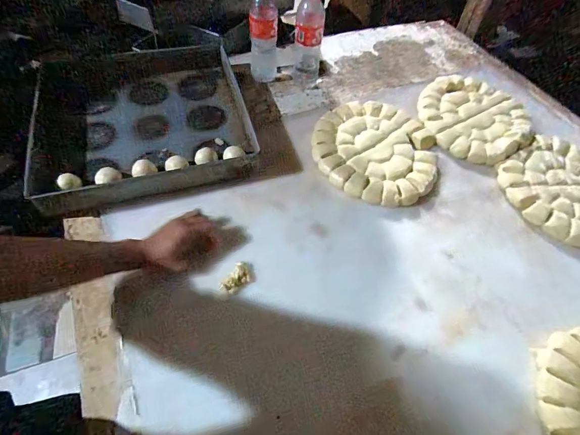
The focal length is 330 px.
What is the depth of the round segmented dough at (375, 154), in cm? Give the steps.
Opposite edges: (312, 154), (435, 154)
Physical size ≈ 27.5 cm
Apparent size = 435 − 312 = 123 px
Distance from the camera = focal length × physical size / apparent size = 330 × 27.5 / 123 = 73.8 cm
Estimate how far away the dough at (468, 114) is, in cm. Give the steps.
Opposite edges: (418, 117), (530, 118)
Physical size ≈ 27.0 cm
Apparent size = √((530 − 418)² + (118 − 117)²) = 112 px
Distance from the camera = focal length × physical size / apparent size = 330 × 27.0 / 112 = 79.6 cm
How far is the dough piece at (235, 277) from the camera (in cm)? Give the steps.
Opposite edges: (250, 263), (226, 294)
Physical size ≈ 6.5 cm
Apparent size = √((250 − 226)² + (294 − 263)²) = 39 px
Distance from the camera = focal length × physical size / apparent size = 330 × 6.5 / 39 = 55.0 cm
